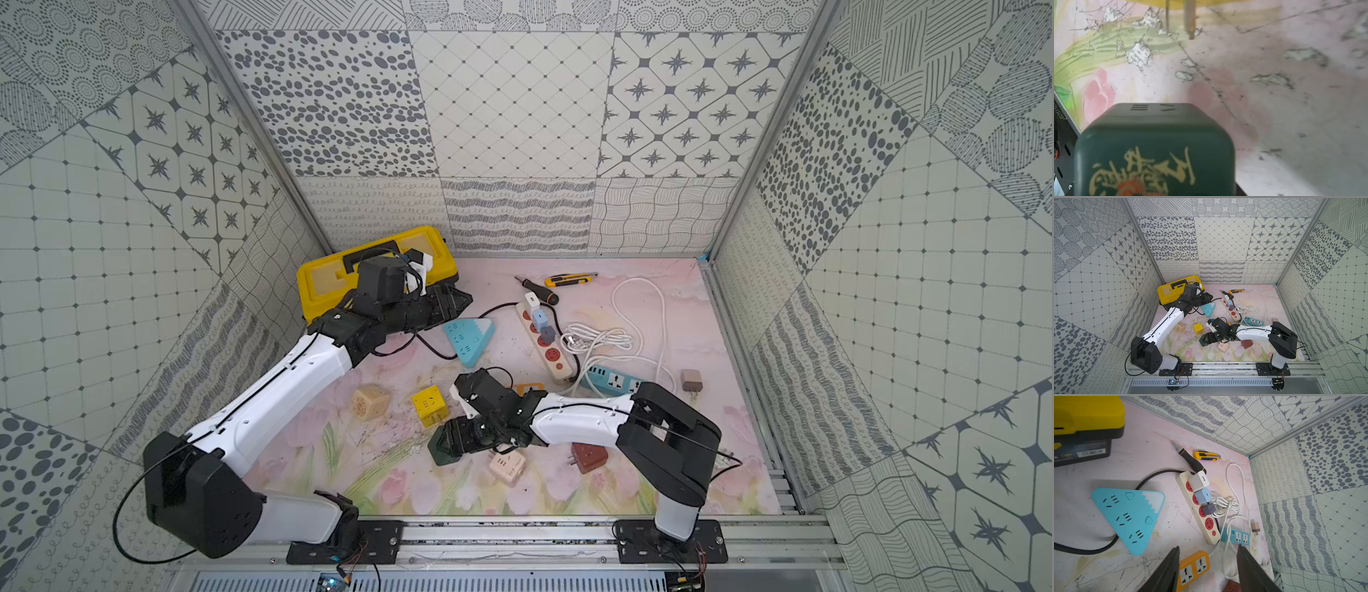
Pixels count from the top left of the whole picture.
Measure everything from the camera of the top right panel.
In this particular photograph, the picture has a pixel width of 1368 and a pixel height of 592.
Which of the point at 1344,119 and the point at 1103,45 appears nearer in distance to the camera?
the point at 1344,119

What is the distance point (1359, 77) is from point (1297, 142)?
0.134 feet

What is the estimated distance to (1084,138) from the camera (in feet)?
0.200

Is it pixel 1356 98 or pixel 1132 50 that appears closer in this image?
pixel 1356 98

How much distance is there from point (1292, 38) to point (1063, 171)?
0.276 m

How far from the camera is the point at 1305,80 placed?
126 millimetres

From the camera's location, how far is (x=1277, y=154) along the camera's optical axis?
0.138 meters

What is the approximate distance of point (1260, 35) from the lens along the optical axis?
13.0 centimetres

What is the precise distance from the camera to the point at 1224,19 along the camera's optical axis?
0.136m

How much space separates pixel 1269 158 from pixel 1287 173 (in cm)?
1.0

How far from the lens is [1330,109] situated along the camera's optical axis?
0.406 feet

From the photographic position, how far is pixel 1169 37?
0.155 metres

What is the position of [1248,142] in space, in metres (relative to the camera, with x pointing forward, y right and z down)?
(0.144, 0.020, 0.024)

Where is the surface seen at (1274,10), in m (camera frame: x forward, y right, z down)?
(0.125, 0.033, -0.045)

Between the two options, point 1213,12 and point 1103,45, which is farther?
point 1103,45

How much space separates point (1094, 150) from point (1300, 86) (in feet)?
0.349

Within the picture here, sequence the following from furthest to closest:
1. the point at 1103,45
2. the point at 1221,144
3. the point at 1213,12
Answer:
the point at 1103,45 → the point at 1213,12 → the point at 1221,144

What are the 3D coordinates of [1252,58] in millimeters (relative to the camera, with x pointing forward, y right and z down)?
(134, 22, -22)

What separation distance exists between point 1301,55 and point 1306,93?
0.018m

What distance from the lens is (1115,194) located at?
64 mm

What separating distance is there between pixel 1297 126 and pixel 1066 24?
0.253 m

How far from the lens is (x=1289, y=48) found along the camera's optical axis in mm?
125

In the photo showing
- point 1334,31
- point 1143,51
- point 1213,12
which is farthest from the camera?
point 1143,51
